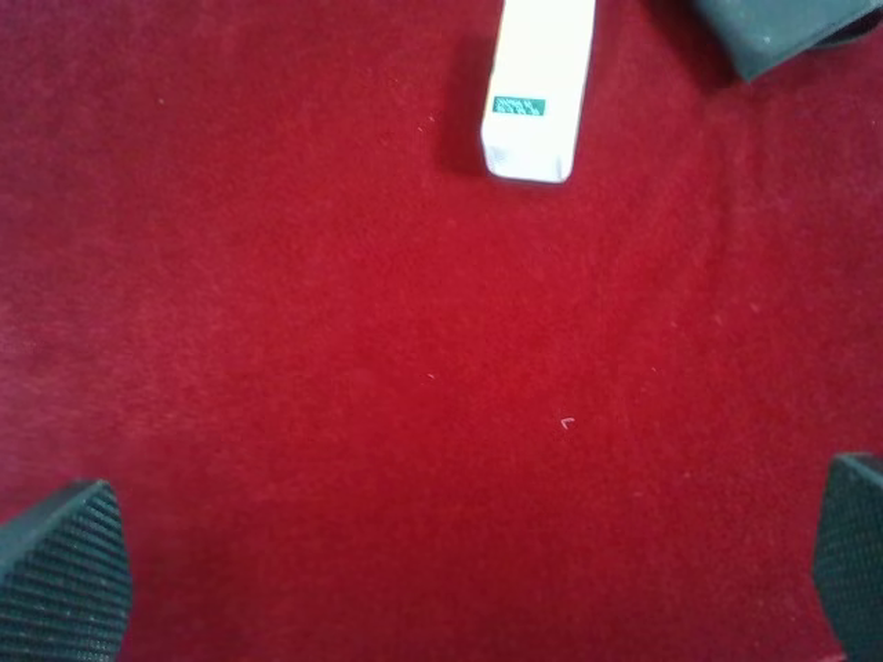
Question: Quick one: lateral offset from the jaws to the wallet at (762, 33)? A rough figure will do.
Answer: right: 14 cm

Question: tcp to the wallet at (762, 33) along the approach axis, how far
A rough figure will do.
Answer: 31 cm

